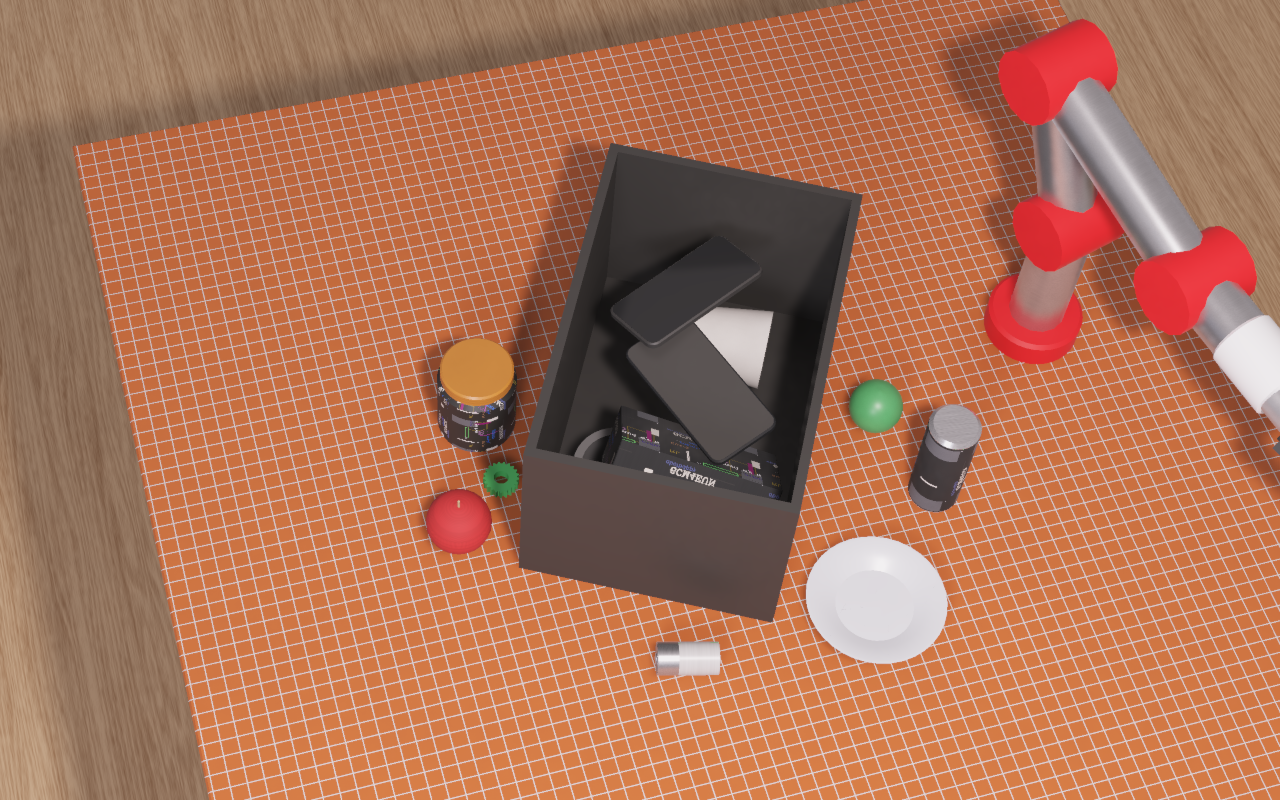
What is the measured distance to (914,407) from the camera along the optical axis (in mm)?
2387

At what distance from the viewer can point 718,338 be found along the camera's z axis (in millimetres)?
2327

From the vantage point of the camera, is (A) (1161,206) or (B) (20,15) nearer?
(A) (1161,206)

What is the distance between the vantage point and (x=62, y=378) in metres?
3.376

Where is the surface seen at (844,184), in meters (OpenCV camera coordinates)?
(0.232, -0.244, 2.543)

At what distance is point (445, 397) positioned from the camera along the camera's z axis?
88.83 inches

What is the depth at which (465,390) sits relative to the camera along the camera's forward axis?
2.240 meters

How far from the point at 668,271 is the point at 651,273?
0.502ft

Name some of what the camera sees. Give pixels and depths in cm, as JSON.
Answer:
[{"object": "gear", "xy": [499, 487], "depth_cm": 229.0}, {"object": "jar", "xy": [476, 395], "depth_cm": 223.7}]

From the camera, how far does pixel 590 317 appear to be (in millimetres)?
2353

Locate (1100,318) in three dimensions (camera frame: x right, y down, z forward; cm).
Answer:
(50.6, -9.0, 246.5)

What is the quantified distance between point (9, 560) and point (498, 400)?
4.066ft

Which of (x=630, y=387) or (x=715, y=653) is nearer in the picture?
(x=715, y=653)

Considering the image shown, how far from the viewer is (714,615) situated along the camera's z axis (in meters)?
2.239

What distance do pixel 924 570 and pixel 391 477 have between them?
55.1 cm

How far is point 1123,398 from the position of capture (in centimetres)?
241.0

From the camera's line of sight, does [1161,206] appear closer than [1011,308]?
Yes

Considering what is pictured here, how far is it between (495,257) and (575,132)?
19.9 cm
